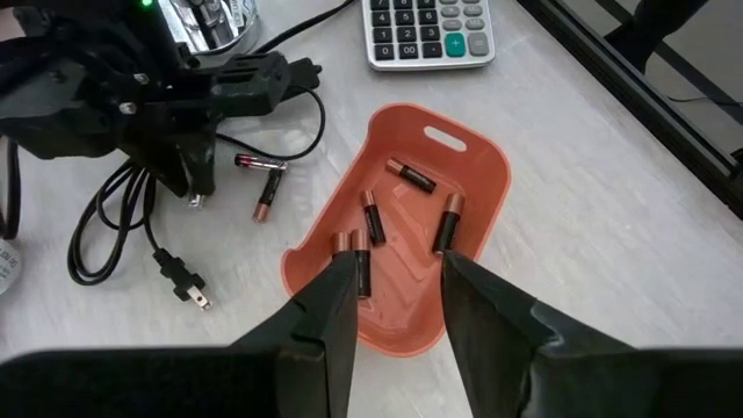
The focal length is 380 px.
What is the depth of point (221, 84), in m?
0.219
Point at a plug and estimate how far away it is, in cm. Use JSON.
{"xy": [189, 283], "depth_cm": 26.0}
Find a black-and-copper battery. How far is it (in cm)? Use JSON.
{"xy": [455, 201], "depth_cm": 29.0}
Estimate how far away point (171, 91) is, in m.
0.223
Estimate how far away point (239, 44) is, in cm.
34.3
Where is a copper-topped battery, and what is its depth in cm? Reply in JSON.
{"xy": [373, 216], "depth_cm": 28.5}
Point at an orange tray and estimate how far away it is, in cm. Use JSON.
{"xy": [401, 315], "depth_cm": 26.8}
